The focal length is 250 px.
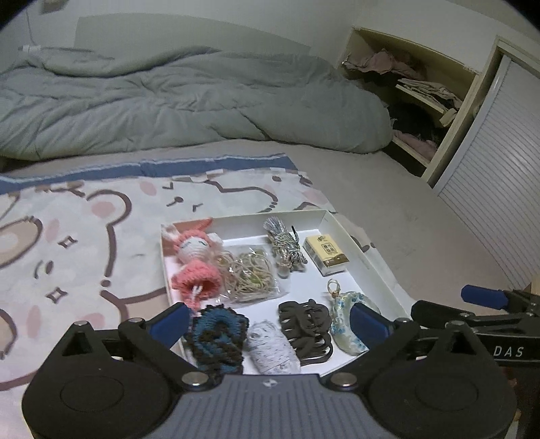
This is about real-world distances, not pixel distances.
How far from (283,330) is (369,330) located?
216 millimetres

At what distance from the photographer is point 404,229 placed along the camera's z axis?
64.8 centimetres

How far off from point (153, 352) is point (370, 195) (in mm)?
767

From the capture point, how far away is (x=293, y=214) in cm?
45.6

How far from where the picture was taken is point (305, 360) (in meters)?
0.289

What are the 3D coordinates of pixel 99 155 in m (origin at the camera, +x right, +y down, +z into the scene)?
(-0.444, -0.240, 0.515)

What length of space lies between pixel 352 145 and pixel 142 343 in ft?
3.385

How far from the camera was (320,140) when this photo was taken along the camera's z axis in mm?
858

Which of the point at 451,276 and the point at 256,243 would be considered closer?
the point at 256,243

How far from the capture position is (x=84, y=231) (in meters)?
0.335

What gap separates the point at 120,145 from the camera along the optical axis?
1.768 ft

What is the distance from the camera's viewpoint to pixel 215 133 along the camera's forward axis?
67.9 centimetres

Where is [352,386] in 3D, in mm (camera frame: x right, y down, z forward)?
(22, 37, 57)

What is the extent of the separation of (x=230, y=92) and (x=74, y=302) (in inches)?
28.16

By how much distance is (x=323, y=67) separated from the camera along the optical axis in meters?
0.967

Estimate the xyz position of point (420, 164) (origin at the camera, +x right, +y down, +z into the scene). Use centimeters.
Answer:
(69.9, -38.2, 97.1)

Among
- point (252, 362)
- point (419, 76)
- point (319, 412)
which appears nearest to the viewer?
point (319, 412)

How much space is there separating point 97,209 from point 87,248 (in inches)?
3.56

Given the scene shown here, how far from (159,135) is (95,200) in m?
0.297

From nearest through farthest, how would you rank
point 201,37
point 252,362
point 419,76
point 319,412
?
point 319,412
point 252,362
point 201,37
point 419,76

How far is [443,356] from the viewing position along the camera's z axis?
0.200ft

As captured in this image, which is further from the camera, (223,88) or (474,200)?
(474,200)

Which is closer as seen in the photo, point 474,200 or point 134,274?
point 134,274
